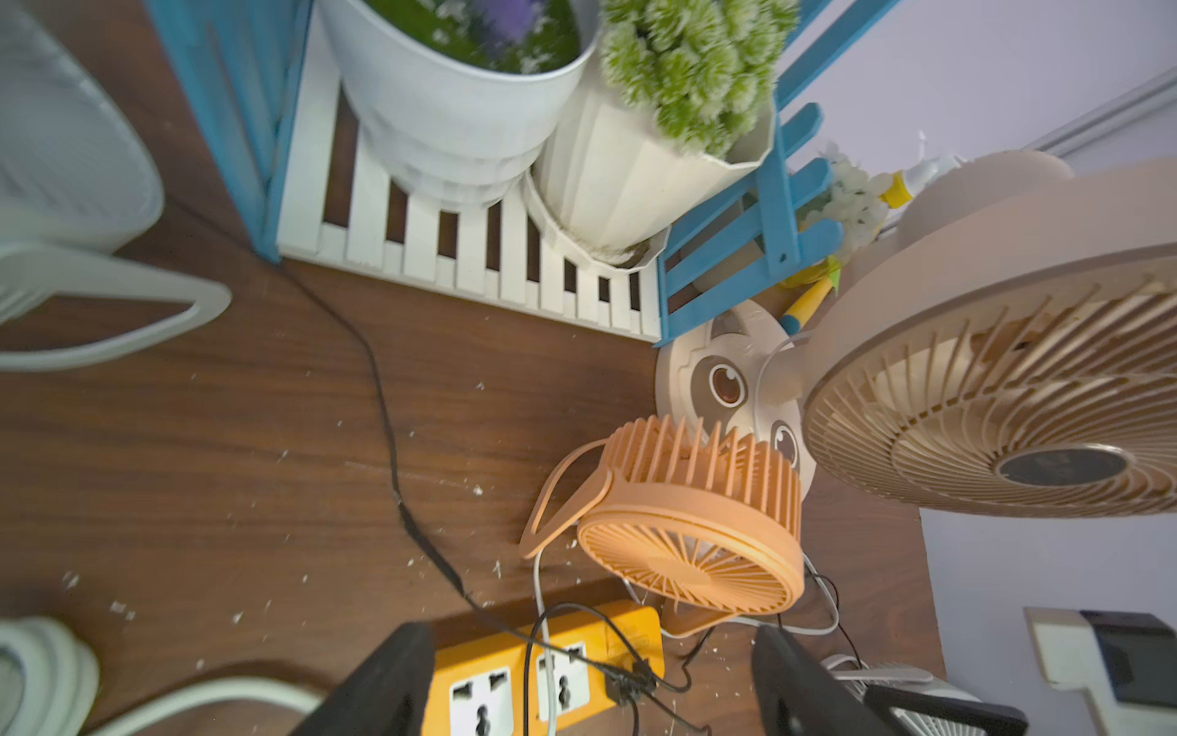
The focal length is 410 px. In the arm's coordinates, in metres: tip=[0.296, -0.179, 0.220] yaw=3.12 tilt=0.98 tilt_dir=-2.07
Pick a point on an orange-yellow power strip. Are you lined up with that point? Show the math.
Orange-yellow power strip: pixel (480, 665)
Where the gripper would land if lowered straight down: (407, 587)
Gap right in the image ≈ 0.037 m
Gap up in the image ≈ -0.037 m
Image right, in the arm's axes = (cos(yaw), sin(yaw)) = (cos(3.12), sin(3.12)) = (-1.000, 0.022)
Image up, in the arm's axes = (-sin(yaw), cos(yaw)) = (-0.022, -1.000)
Move = gap right * image right + gap up * image up = 0.037 * (-1.000, 0.022) + (-0.037) * (-0.022, -1.000) = (-0.036, 0.038) m
Target = tip + move = (0.296, -0.179) + (-0.036, 0.038) = (0.260, -0.141) m
Length of the move = sqrt((-0.036)^2 + 0.038^2) = 0.052 m
Lined up (within 0.02 m)? 0.052 >= 0.02, so no
